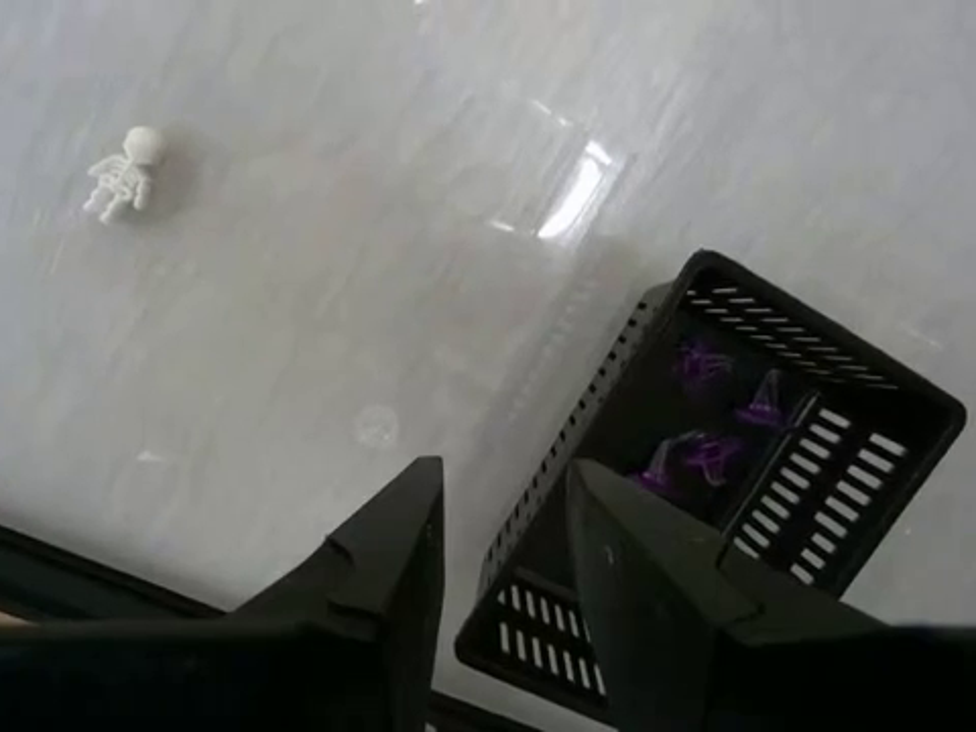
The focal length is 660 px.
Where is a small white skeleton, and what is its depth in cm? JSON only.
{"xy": [120, 173], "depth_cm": 21.9}
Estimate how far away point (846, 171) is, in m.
0.24
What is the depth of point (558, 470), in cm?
21.8
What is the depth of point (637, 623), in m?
0.08
